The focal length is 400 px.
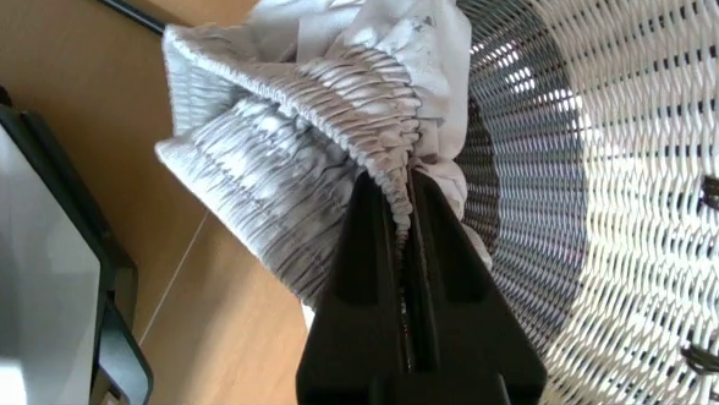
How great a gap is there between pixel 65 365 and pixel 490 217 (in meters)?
0.502

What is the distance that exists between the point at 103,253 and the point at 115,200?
23.4 cm

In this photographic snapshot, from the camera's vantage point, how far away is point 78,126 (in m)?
0.525

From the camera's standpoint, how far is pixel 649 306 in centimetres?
36.8

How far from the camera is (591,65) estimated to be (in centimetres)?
39.2

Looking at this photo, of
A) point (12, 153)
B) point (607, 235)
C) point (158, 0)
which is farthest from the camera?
point (158, 0)

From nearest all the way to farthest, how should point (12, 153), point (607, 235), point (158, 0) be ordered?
1. point (12, 153)
2. point (607, 235)
3. point (158, 0)

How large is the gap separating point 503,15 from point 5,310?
0.560m

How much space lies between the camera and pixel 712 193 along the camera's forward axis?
1.045 ft

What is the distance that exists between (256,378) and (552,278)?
47.6 cm

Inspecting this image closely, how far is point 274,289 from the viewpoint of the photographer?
63.2 cm

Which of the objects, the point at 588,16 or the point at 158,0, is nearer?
the point at 588,16

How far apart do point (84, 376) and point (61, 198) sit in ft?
0.551

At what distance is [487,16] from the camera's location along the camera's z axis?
1.456 feet

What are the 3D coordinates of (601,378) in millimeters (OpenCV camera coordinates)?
(235, 172, 380)

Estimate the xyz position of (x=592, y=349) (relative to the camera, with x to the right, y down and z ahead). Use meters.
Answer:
(0.238, 0.150, 0.399)

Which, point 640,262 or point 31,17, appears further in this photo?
point 31,17

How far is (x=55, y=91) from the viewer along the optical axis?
0.514 metres

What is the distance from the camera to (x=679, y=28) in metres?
0.310

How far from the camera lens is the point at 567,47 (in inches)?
15.89

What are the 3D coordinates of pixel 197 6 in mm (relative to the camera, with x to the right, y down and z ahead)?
(-220, -267, 537)

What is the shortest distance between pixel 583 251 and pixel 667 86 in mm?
187

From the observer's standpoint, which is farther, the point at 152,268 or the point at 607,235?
the point at 152,268
